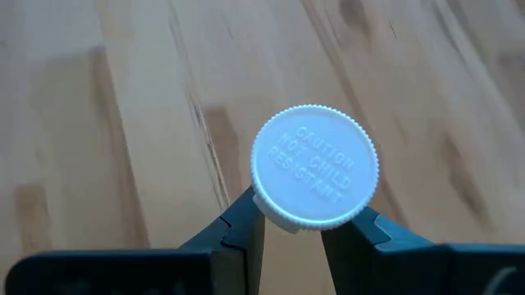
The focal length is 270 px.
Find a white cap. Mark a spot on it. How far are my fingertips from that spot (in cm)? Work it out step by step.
Where the fingertips would meet: pixel (293, 192), depth ≈ 10.9 cm
White cap: pixel (316, 164), depth ≈ 5.8 cm
Ahead = object depth - fingertip depth = 5.8 - 10.9 = -5.1 cm
Right of the fingertips ≈ 0.0 cm
Down from the fingertips ≈ -1.5 cm
Distance = √(ahead² + right² + down²) = √((-5.1)² + 0.0² + (-1.5)²) = 5.3 cm
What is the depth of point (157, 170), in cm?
14.1
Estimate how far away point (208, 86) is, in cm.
15.5
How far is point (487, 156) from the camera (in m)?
0.153
